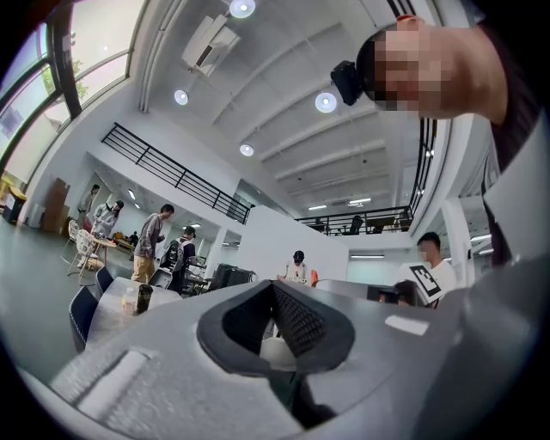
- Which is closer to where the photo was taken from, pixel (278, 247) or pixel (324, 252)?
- It's pixel (324, 252).
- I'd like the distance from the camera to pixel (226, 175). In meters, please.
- About 5.00 m.
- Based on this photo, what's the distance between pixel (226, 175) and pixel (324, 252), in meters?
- About 4.54 m, straight-line.
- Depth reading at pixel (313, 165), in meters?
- Pixel (313, 165) sits about 5.31 m away.
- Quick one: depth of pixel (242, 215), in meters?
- Approximately 5.44 m.
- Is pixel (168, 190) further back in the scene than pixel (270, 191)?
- nope
